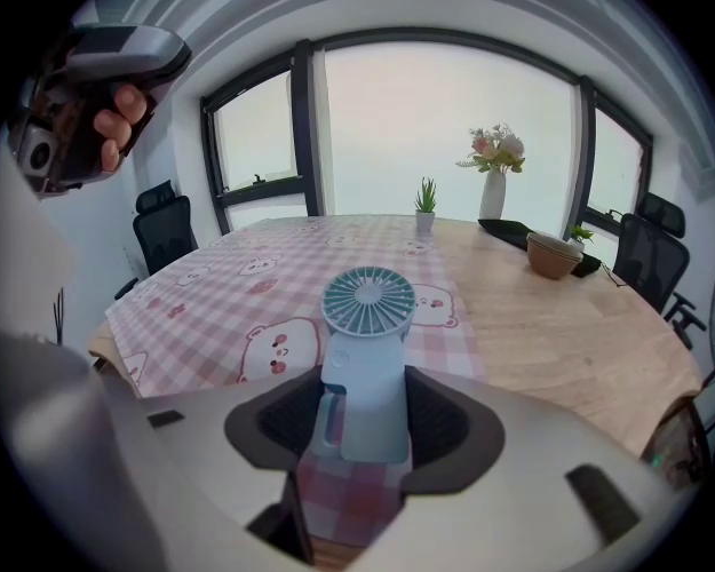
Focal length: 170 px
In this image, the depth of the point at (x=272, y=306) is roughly 20.5 cm.
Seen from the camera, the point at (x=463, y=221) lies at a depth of 54.9 cm.
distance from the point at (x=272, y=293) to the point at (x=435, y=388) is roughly 22.4 cm
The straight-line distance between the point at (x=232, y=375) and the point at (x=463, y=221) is 72.7 cm.
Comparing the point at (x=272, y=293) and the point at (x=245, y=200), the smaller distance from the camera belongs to the point at (x=272, y=293).
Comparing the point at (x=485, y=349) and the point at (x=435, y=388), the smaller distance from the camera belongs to the point at (x=435, y=388).
